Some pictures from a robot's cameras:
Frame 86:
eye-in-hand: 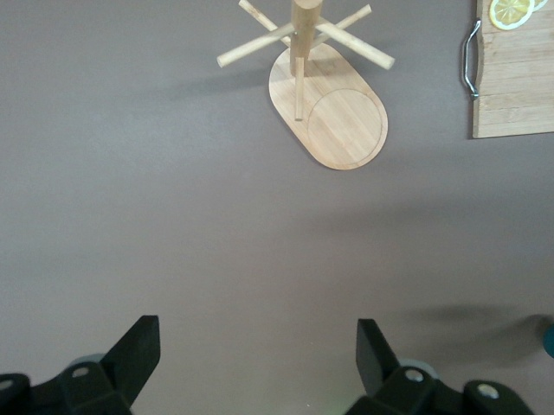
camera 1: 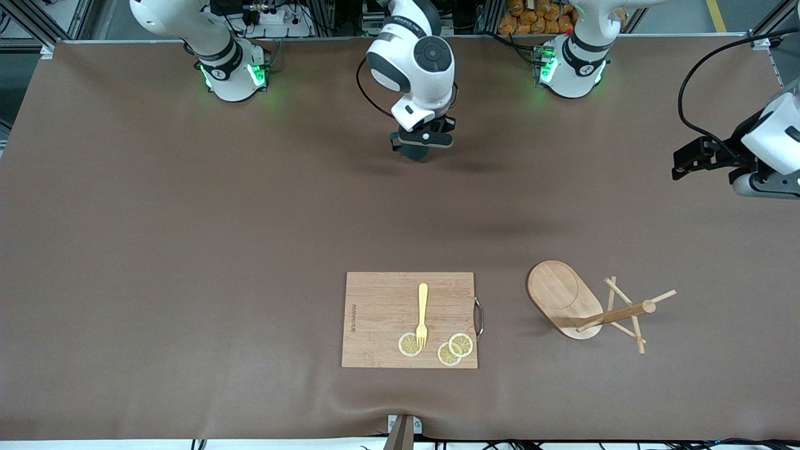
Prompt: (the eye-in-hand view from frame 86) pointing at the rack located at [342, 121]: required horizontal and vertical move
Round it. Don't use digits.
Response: eleven centimetres to the right, seventeen centimetres up

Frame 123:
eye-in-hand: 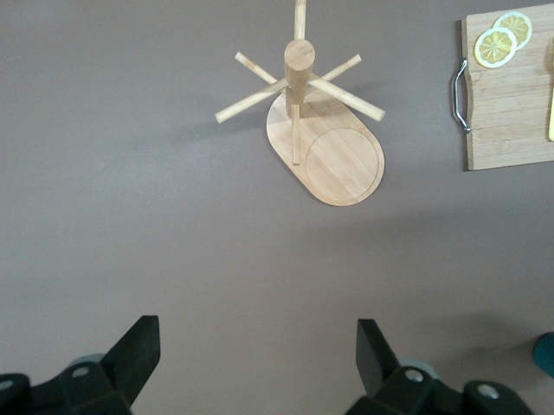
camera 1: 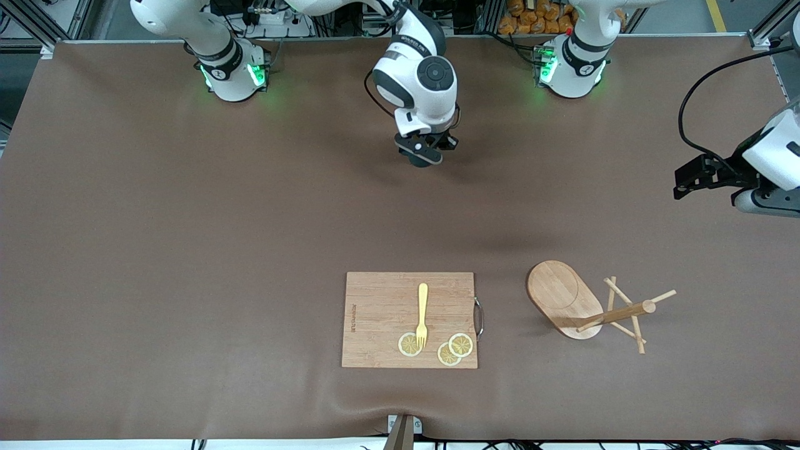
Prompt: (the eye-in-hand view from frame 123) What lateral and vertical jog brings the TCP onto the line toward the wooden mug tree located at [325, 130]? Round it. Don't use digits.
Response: eight centimetres to the right, sixteen centimetres up

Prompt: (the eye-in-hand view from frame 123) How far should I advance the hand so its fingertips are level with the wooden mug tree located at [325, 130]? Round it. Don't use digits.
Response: forty centimetres

